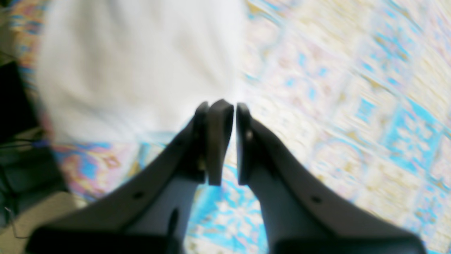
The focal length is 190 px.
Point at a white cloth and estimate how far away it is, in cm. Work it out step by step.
Location: (138, 58)
Endpoints: (36, 71), (237, 71)
Size in pixels = 237 - 36 = 201 px
Actual size ≈ 19.5 cm
Depth = focal length × actual size / size in pixels = 190 × 19.5 / 201 = 18.4 cm
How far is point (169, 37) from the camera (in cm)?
20.0
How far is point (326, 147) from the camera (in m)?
0.24
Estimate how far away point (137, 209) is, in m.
0.05
